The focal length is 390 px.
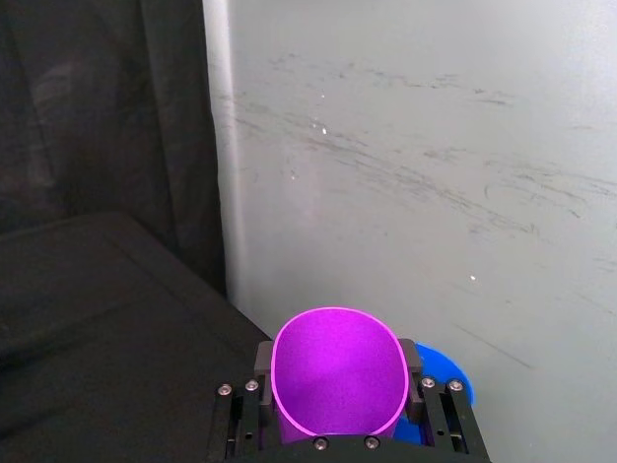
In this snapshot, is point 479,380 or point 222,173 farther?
point 222,173

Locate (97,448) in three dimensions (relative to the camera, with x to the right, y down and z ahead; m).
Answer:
(-0.192, 0.198, 0.349)

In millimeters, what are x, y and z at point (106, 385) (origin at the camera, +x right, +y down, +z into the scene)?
(-215, 165, 410)

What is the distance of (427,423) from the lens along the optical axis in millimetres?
131

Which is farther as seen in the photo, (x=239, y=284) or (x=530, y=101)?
(x=239, y=284)

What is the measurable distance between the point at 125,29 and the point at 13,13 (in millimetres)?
155

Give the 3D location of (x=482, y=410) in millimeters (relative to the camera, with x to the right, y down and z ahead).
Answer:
(271, 279, 601)

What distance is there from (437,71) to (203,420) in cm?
49.4

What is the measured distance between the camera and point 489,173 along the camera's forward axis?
0.49 meters

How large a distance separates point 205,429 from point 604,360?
0.45 m

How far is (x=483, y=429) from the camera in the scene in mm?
610

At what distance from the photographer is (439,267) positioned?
0.59 m

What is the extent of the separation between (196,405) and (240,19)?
72.3 centimetres

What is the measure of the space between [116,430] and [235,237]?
2.337ft

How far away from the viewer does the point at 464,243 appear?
543 mm

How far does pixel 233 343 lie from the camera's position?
18.67 inches

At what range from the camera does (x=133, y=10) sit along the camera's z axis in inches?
25.86

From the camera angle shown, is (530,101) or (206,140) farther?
(206,140)

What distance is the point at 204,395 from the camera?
0.41 m

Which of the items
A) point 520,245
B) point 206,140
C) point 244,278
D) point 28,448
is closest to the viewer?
point 28,448

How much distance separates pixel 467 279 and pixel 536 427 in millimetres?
225

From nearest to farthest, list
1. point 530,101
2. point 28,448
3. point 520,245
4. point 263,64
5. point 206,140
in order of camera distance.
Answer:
1. point 28,448
2. point 530,101
3. point 520,245
4. point 263,64
5. point 206,140

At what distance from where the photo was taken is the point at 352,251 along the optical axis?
727mm
